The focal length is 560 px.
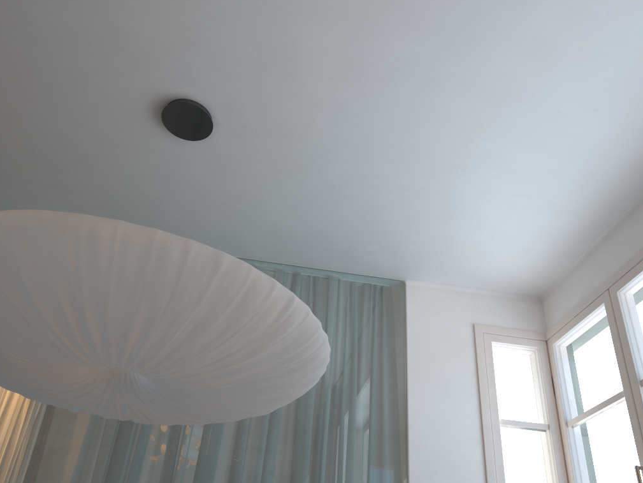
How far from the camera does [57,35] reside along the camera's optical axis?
7.83 ft

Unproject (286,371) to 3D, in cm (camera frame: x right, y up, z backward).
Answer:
(-12, -43, -186)

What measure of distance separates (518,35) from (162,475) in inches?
103

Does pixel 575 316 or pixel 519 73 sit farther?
pixel 575 316

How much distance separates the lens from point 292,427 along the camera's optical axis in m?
3.08

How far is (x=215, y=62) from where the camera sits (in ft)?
8.01

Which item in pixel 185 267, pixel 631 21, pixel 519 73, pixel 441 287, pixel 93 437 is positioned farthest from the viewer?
pixel 441 287

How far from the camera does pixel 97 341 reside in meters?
1.62

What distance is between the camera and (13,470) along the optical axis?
108 inches

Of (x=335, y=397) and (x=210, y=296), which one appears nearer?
(x=210, y=296)

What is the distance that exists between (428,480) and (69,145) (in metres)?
2.60

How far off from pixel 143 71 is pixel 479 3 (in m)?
1.41

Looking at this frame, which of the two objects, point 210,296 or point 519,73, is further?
point 519,73

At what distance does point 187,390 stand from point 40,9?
161 centimetres

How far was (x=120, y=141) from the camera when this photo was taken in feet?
9.40

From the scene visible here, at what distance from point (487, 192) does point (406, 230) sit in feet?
1.72

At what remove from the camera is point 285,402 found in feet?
7.05

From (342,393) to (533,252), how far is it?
142 cm

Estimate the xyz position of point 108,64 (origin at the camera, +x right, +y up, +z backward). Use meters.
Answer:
(-0.92, 0.76, -2.49)

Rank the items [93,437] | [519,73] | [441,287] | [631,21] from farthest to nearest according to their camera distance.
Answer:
[441,287] → [93,437] → [519,73] → [631,21]

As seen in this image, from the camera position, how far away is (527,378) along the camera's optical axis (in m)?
29.6

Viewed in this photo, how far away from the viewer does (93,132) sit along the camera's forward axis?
111 inches

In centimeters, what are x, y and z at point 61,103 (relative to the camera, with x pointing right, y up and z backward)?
(-121, 64, -269)
